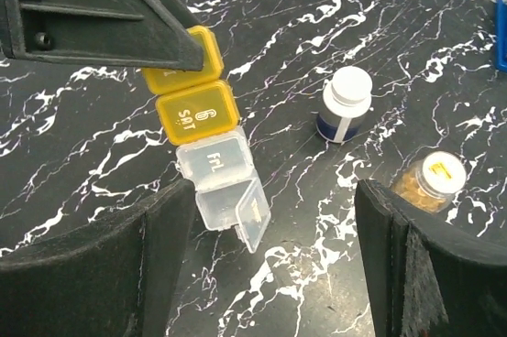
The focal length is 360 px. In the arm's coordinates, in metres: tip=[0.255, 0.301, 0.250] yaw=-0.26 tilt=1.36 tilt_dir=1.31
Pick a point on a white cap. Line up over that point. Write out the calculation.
White cap: at (443, 169)
Going straight down, the gripper lands at: (273, 271)
Offset right in the image ≈ 0.144 m
Offset up in the image ≈ 0.068 m
Image right, in the arm's axes = (cos(yaw), sin(yaw)) = (cos(-0.26), sin(-0.26)) = (0.966, -0.257)
Image up, in the arm's axes = (-sin(yaw), cos(yaw)) = (0.257, 0.966)
Move = offset right × image right + offset up × image up = 0.144 × (0.966, -0.257) + 0.068 × (0.257, 0.966) = (0.157, 0.029) m
New position = tip + move = (0.255, 0.301) + (0.157, 0.029) = (0.412, 0.330) m
Length of the move = √(0.157² + 0.029²) = 0.160 m
Lined up before the move (within 0.02 m)? 0.160 ≥ 0.02, so no
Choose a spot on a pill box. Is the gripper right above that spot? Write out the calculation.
Pill box: at (194, 114)
Going straight down, the gripper lands at: (273, 271)
Offset right in the image ≈ -0.044 m
Offset up in the image ≈ 0.051 m
Image right, in the arm's axes = (cos(yaw), sin(yaw)) = (cos(-0.26), sin(-0.26)) = (0.966, -0.257)
Image up, in the arm's axes = (-sin(yaw), cos(yaw)) = (0.257, 0.966)
Move = offset right × image right + offset up × image up = -0.044 × (0.966, -0.257) + 0.051 × (0.257, 0.966) = (-0.029, 0.061) m
New position = tip + move = (0.255, 0.301) + (-0.029, 0.061) = (0.226, 0.362) m
Length of the move = √((-0.029)² + 0.061²) = 0.068 m
Lined up (within 0.02 m)? 0.068 ≥ 0.02, so no
